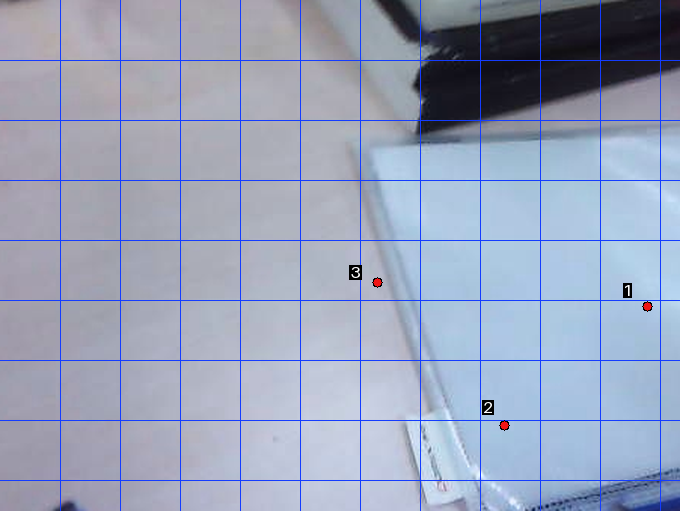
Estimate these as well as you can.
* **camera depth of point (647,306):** 37.2 cm.
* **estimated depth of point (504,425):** 31.7 cm.
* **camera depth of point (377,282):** 35.4 cm.
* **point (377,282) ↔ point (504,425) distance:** 9.5 cm.
